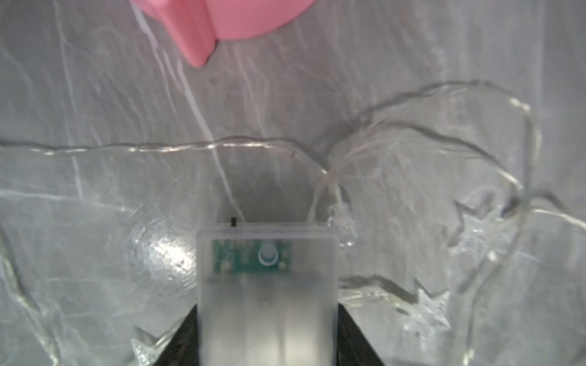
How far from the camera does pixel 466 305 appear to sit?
12.5 centimetres

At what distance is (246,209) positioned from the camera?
0.10 meters

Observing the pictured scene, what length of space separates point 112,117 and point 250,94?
2.21 inches

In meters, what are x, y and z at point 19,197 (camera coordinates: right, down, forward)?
(-0.111, 0.005, 0.082)

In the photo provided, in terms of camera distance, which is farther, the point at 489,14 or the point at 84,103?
the point at 489,14

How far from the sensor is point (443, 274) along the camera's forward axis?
12.0 centimetres

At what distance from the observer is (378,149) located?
0.11 metres

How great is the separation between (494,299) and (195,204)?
0.16 m

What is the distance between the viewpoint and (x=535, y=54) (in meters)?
0.12

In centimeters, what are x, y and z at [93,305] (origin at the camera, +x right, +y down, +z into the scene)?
(-8.8, 5.0, 9.1)

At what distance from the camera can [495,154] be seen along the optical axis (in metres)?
0.12

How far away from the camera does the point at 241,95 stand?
0.308 ft

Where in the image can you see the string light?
(204, 145)

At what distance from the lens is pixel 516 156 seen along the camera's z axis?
0.394ft

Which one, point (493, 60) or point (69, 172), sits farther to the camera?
point (493, 60)

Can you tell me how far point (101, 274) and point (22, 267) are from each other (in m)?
0.03

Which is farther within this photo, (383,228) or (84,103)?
(383,228)

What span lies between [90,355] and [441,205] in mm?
176
